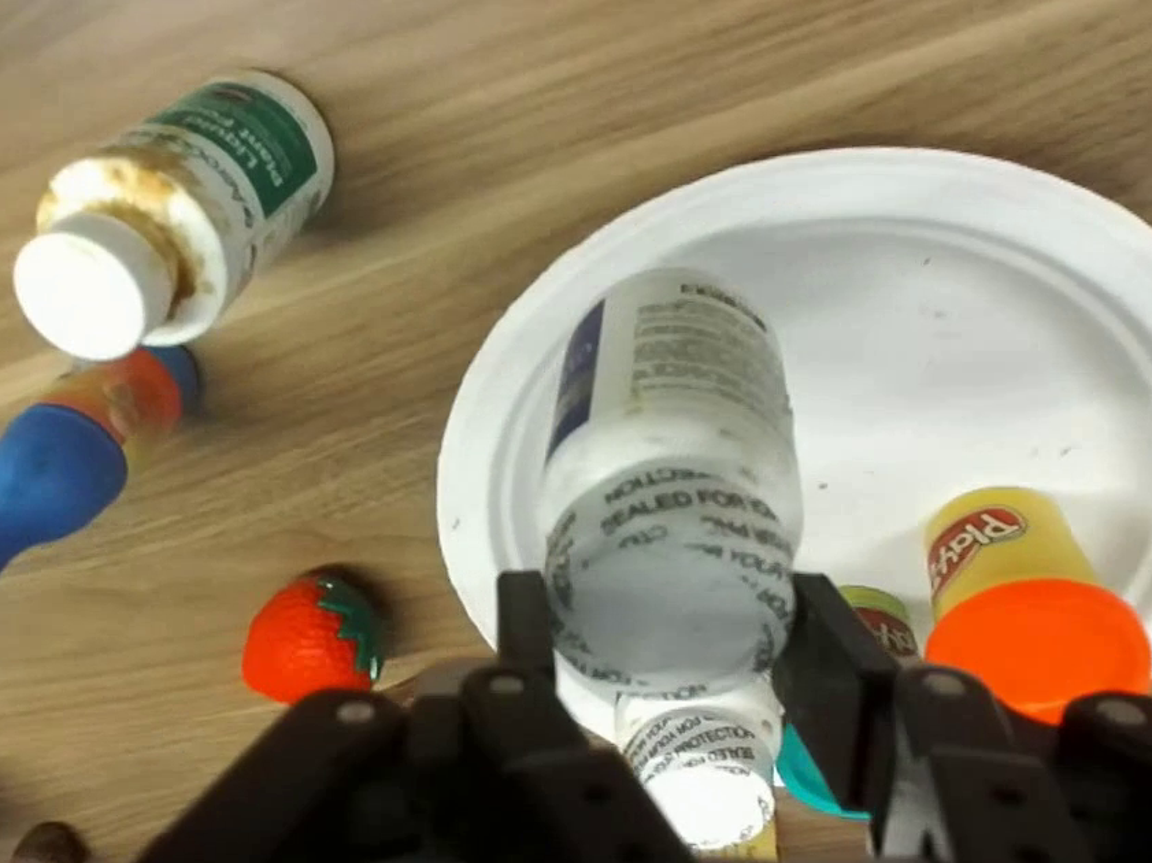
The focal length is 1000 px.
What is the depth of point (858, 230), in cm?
24.2
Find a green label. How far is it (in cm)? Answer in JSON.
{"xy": [226, 111], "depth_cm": 22.8}
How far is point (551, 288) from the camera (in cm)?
25.3
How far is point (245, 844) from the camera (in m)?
0.096
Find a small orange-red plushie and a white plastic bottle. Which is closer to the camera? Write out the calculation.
Small orange-red plushie: pixel (311, 648), depth ≈ 32.6 cm
White plastic bottle: pixel (171, 210), depth ≈ 19.9 cm
Comparison: 19.9 < 32.6
Closer: white plastic bottle
